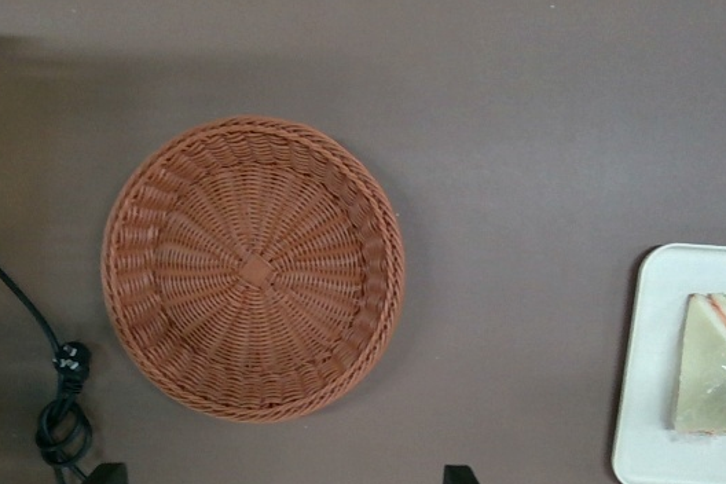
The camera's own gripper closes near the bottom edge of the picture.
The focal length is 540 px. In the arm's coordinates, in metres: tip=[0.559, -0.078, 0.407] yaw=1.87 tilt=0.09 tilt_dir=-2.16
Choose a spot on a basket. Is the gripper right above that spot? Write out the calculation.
Basket: pixel (255, 266)
Spot straight below the gripper: (337, 315)
Gap right in the image ≈ -0.084 m
Gap up in the image ≈ 0.051 m
Image right, in the arm's axes = (cos(yaw), sin(yaw)) = (cos(1.87), sin(1.87)) = (-0.295, 0.956)
Image up, in the arm's axes = (-sin(yaw), cos(yaw)) = (-0.956, -0.295)
Move = gap right * image right + gap up * image up = -0.084 * (-0.295, 0.956) + 0.051 * (-0.956, -0.295) = (-0.024, -0.095) m
Target = tip + move = (0.559, -0.078) + (-0.024, -0.095) = (0.535, -0.173) m
Distance to move = sqrt((-0.024)^2 + (-0.095)^2) = 0.098 m
Lined up (within 0.02 m)? 0.098 >= 0.02, so no
